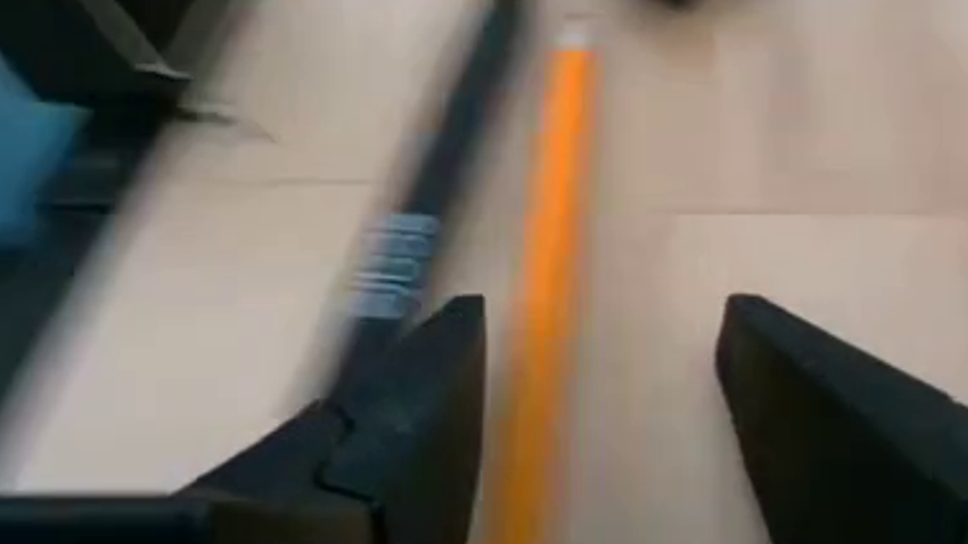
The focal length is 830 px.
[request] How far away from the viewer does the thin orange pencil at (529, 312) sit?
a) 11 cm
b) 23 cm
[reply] a
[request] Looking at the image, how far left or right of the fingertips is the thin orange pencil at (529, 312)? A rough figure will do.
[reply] 1 cm to the left
